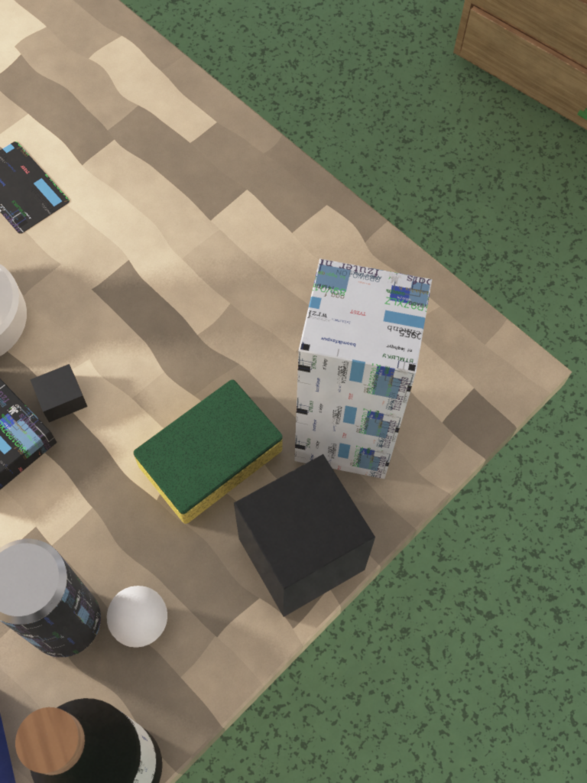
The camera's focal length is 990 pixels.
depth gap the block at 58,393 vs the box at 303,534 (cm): 11.6
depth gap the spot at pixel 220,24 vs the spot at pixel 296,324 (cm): 127.0
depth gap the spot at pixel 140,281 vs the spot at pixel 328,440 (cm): 11.9
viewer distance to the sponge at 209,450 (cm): 74.7
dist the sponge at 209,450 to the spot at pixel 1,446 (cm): 15.9
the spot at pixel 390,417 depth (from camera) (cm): 66.2
